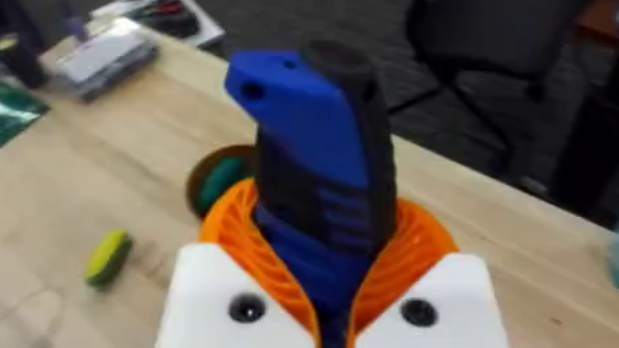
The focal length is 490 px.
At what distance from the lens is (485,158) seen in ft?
6.189

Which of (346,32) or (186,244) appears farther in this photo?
(346,32)

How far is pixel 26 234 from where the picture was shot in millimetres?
748

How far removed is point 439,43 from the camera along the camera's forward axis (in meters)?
1.442

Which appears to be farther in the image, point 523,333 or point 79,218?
point 79,218

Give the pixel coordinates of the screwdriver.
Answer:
[313, 137]

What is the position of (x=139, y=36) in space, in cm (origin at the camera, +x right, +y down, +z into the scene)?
(-34.3, -27.8, 100.2)

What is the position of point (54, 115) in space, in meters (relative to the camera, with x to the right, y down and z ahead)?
(-0.474, -0.108, 0.919)

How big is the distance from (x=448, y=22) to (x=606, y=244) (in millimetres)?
1020

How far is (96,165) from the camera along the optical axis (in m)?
0.828

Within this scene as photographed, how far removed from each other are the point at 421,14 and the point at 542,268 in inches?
43.15

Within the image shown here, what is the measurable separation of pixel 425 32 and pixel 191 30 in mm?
704

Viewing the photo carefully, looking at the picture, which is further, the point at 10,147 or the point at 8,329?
the point at 10,147

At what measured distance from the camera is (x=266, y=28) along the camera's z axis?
265.5cm

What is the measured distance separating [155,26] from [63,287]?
1.037 meters

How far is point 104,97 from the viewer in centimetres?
94.0

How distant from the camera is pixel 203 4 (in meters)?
2.871

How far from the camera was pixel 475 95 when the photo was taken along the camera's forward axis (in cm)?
211.7
